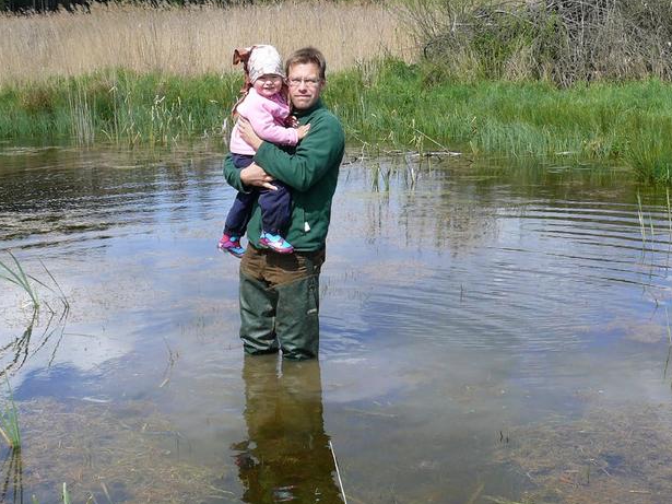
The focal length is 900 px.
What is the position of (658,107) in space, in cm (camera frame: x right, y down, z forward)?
(477, -214, 1303)

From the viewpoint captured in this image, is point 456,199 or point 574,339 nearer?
point 574,339

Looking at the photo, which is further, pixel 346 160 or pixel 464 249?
pixel 346 160

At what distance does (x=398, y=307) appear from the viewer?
19.1ft

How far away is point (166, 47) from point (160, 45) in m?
0.16

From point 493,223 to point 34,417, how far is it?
4.75m

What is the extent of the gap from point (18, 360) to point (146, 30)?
48.2 feet

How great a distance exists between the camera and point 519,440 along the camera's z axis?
154 inches

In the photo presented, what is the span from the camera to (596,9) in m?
16.6

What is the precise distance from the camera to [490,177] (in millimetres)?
10429

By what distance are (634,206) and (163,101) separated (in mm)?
9333

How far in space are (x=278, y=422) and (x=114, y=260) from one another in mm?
3288

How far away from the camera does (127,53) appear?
18436 mm

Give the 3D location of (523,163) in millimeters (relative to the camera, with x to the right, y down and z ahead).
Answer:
(2396, -1129, 11348)

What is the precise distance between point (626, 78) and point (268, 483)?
560 inches

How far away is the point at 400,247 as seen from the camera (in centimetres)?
733

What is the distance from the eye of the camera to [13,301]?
20.1 ft

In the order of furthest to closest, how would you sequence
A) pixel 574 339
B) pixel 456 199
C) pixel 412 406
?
pixel 456 199
pixel 574 339
pixel 412 406

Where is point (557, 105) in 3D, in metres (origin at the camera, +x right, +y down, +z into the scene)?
(3.36, -2.22, 13.45)

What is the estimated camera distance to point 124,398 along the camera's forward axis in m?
4.52

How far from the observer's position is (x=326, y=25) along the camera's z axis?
62.7ft

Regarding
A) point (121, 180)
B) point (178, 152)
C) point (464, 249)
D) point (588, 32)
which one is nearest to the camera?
point (464, 249)
